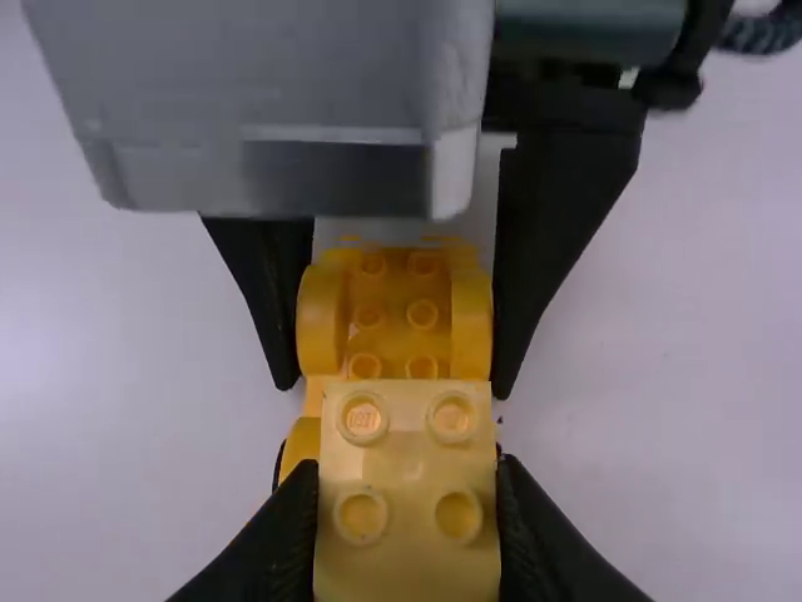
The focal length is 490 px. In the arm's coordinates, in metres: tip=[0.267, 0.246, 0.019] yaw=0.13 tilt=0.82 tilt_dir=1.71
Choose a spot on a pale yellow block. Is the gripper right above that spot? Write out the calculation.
Pale yellow block: pixel (409, 482)
Going straight down, the gripper lands at: (406, 487)
Error right in the image ≈ 0.001 m
Error up in the image ≈ 0.001 m
Image right, in the arm's axes = (cos(yaw), sin(yaw)) = (cos(0.13), sin(0.13)) = (0.992, 0.130)
Image up, in the arm's axes = (-sin(yaw), cos(yaw)) = (-0.130, 0.992)
Move = error right × image right + error up × image up = 0.001 × (0.992, 0.130) + 0.001 × (-0.130, 0.992) = (0.001, 0.001) m
Goal = tip + move = (0.267, 0.246) + (0.001, 0.001) = (0.268, 0.247) m
Distance to move = √(0.001² + 0.001²) = 0.001 m
Lined up (within 0.02 m)? 0.001 < 0.02, so yes
